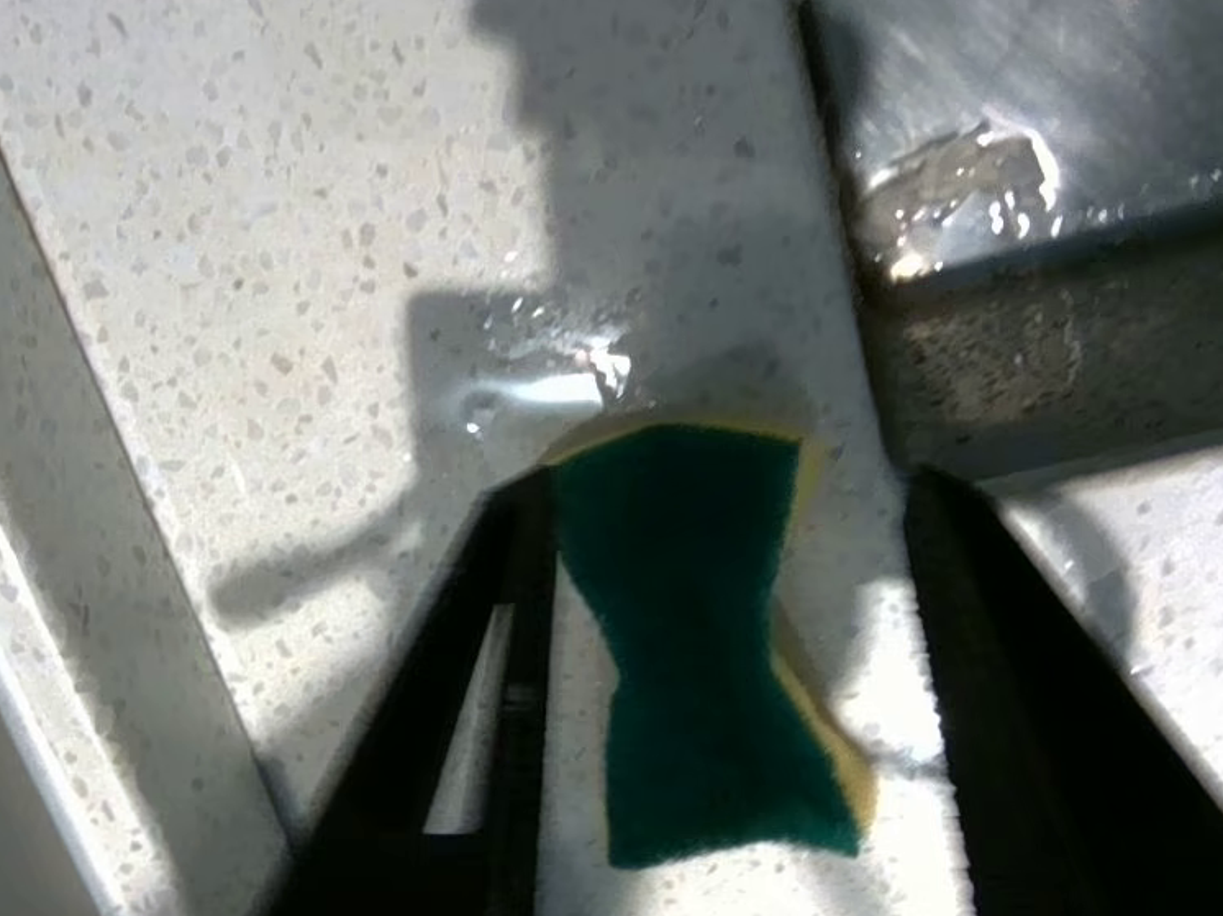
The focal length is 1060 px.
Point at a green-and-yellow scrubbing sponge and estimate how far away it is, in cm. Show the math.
Position in the image: (731, 764)
Edge pixels: (677, 423), (746, 843)
Apparent span = √((746 - 677)² + (843 - 423)²) = 426 px
Physical span ≈ 8.7 cm
Depth = focal length · physical span / apparent span = 1060 · 8.7 / 426 = 21.6 cm
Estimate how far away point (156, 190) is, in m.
0.21
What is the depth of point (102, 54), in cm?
20.4
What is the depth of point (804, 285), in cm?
20.3
